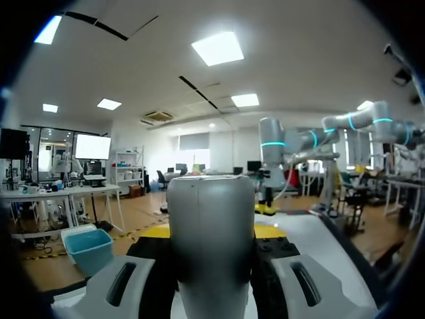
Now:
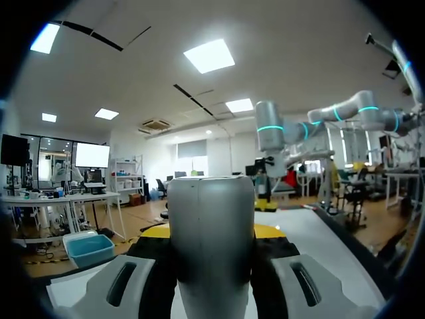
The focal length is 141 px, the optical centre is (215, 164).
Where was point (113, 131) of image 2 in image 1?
[115, 122]
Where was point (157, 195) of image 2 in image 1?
[157, 187]
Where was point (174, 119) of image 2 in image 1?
[178, 111]
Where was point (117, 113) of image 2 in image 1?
[119, 104]
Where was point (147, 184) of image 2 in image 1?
[147, 175]
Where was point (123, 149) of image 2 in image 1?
[124, 139]
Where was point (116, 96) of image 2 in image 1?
[119, 86]
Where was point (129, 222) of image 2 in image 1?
[128, 214]
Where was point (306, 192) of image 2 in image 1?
[307, 191]
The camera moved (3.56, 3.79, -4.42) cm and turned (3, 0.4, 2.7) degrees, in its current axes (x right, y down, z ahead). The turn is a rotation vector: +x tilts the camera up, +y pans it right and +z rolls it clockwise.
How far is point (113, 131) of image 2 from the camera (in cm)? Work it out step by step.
Same point in image 1: (115, 122)
Lens distortion: too large to triangulate
Depth by eye ≈ 388.4 cm
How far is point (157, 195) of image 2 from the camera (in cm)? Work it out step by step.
Same point in image 1: (157, 187)
Lens distortion: too large to triangulate
Depth by eye ≈ 511.0 cm
